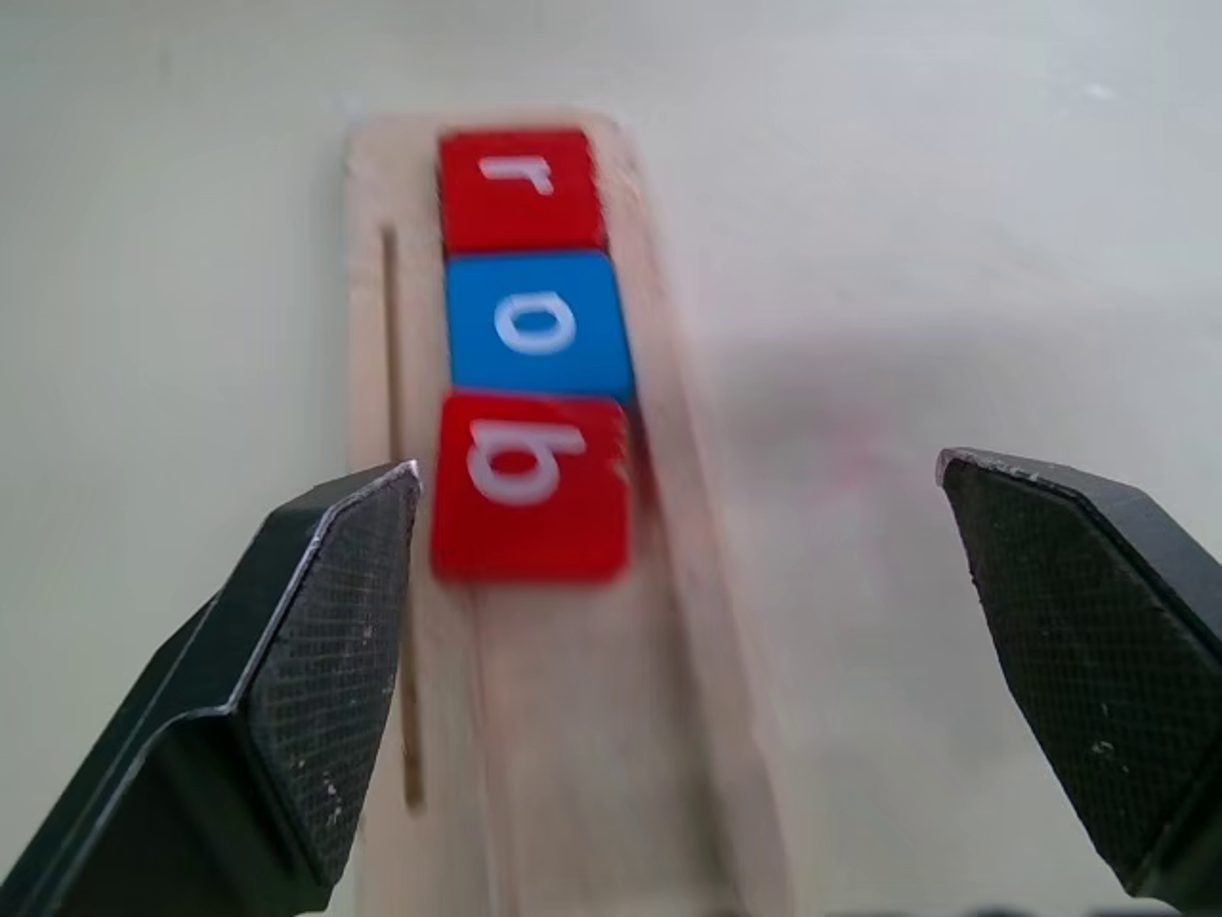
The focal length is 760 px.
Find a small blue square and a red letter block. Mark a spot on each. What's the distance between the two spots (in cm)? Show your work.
Small blue square: pixel (537, 319), depth ≈ 13.8 cm
Red letter block: pixel (531, 478), depth ≈ 12.1 cm
Offset in the image plane ≈ 2.9 cm
Depth offset = 13.8 - 12.1 = 1.7 cm
Total distance = sqrt(offset in the image plane^2 + depth offset^2) = sqrt(2.9^2 + 1.7^2) = 3.4 cm
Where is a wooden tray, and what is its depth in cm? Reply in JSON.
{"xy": [579, 755], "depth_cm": 11.0}
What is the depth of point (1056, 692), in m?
0.078
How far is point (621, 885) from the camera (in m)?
0.103
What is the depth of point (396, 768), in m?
0.107
